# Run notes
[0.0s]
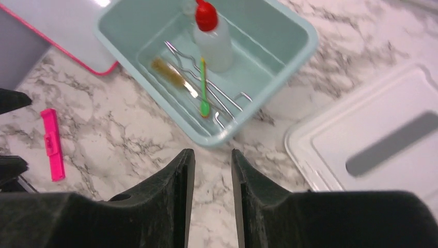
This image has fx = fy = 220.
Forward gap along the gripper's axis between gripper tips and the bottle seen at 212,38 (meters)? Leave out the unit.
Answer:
0.249
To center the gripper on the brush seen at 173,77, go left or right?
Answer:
left
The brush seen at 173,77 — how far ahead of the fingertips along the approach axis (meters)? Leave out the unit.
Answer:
0.284
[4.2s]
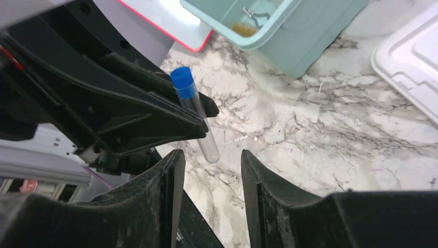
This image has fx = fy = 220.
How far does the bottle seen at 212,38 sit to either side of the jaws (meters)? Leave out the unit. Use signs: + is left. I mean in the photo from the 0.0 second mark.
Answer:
+0.007
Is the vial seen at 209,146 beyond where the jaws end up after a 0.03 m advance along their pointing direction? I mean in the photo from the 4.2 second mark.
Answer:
no
